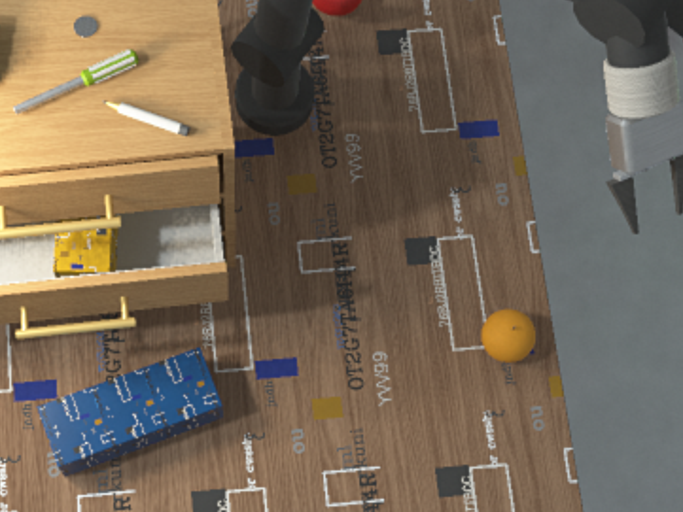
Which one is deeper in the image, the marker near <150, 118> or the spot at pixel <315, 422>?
The spot at pixel <315, 422>.
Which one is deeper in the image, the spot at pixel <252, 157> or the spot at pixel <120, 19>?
The spot at pixel <252, 157>.
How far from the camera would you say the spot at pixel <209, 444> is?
5.6ft.
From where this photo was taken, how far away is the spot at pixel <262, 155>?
6.0ft.
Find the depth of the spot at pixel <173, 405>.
5.4ft.
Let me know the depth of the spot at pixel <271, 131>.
6.0ft.
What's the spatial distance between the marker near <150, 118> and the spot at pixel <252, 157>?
1.4ft.
